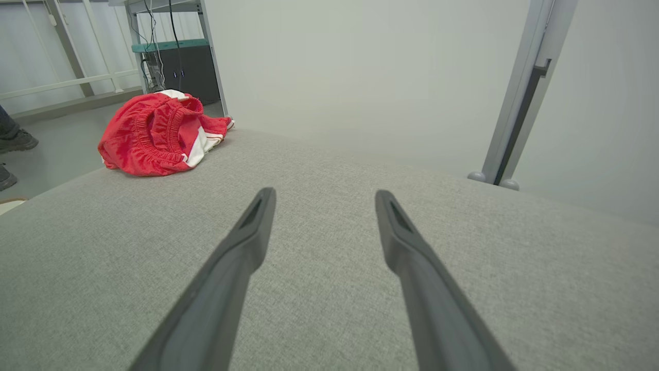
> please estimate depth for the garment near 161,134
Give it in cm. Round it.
Its depth is about 40 centimeters.
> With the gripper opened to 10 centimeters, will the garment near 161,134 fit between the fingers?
nope
